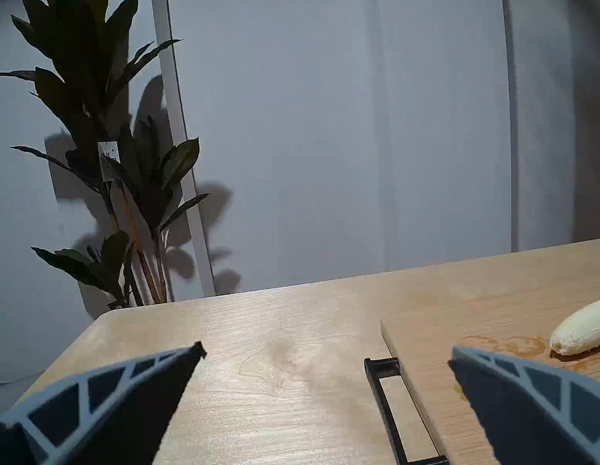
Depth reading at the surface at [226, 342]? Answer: 0.4 metres
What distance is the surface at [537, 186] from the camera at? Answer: 1.6 metres
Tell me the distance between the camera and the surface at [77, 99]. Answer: 1.1 metres
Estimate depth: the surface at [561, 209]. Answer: 1.7 metres
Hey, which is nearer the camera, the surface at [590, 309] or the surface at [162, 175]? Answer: The surface at [590, 309]
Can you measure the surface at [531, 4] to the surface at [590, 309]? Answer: 1.8 metres
